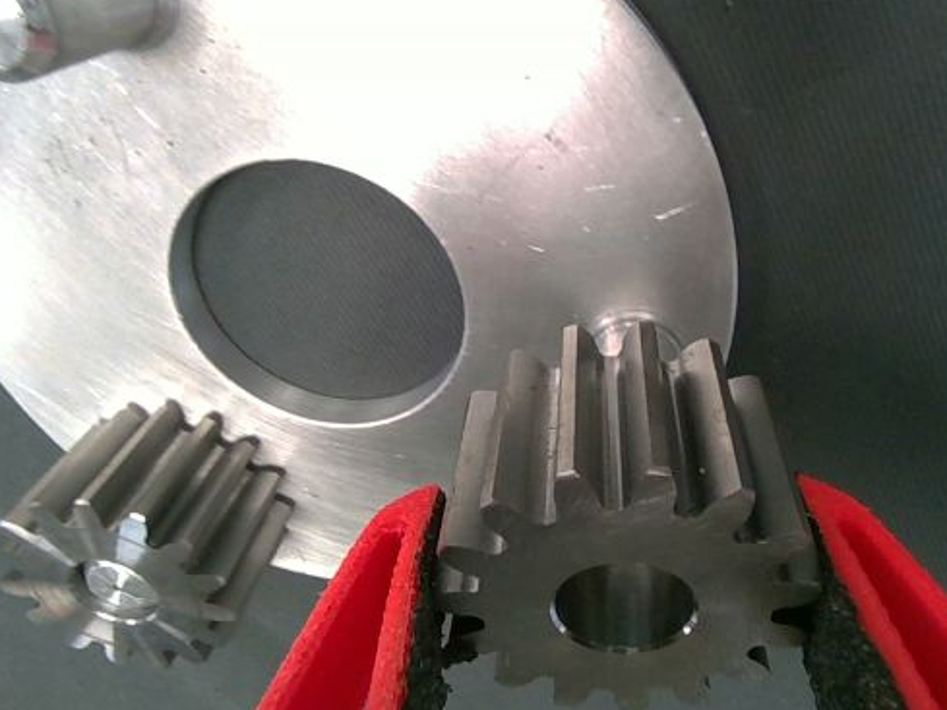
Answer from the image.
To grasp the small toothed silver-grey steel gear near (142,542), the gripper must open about 3.8 cm.
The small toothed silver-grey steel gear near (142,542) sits 11.7 cm from the camera.
